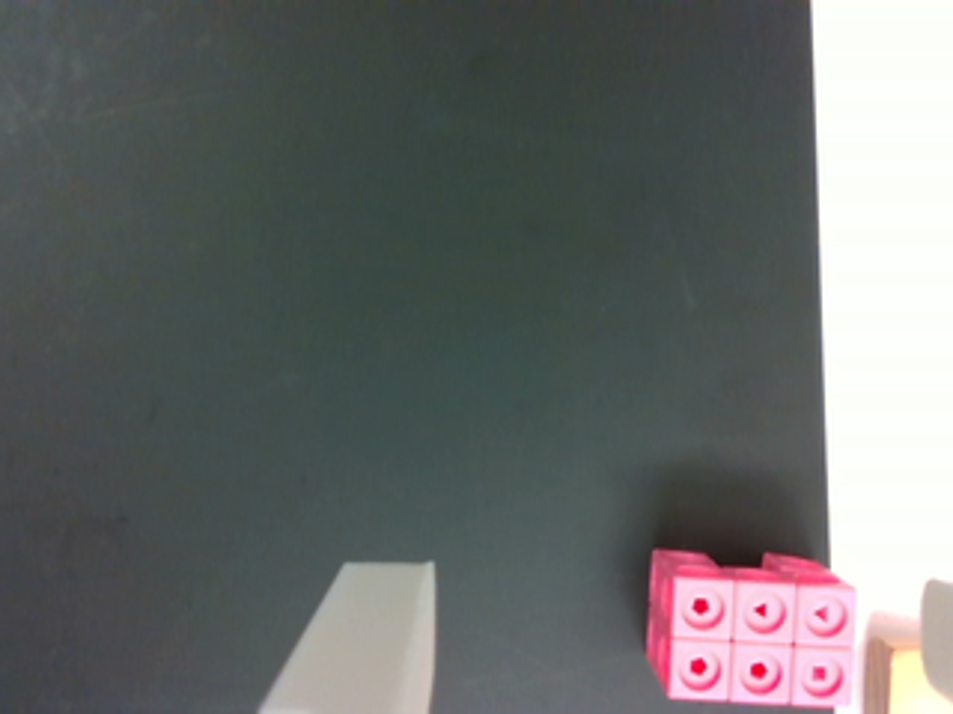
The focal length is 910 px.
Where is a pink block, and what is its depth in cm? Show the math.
Location: (760, 664)
Edge pixels: (734, 673), (790, 673)
Apparent span = 790 - 734 = 56 px
True span ~ 1.8 cm
Depth = focal length * true span / apparent span = 910 * 1.8 / 56 = 29.2 cm
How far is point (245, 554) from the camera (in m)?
0.338
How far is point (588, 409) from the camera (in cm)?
33.6
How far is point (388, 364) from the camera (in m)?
0.337
